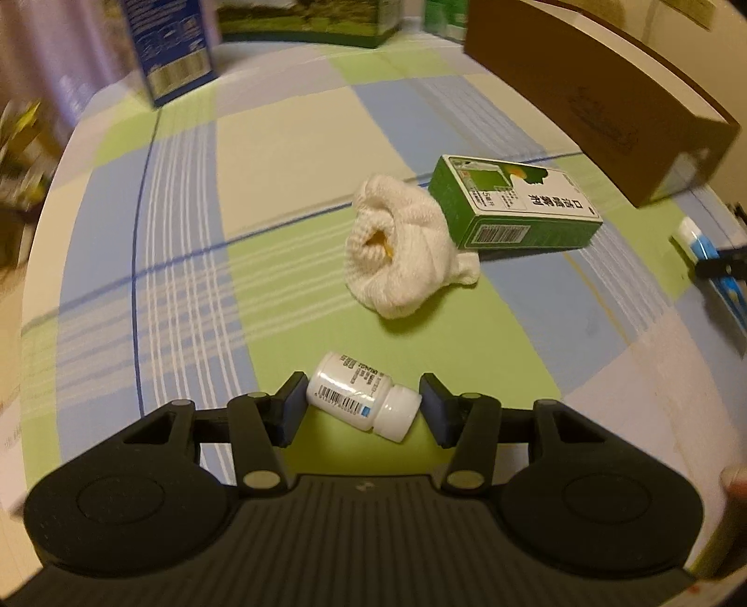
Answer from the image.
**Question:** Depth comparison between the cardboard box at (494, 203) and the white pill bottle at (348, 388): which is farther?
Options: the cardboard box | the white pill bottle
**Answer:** the cardboard box

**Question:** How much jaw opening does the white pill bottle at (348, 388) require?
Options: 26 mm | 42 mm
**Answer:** 26 mm

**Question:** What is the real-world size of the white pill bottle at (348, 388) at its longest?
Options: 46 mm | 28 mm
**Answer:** 46 mm

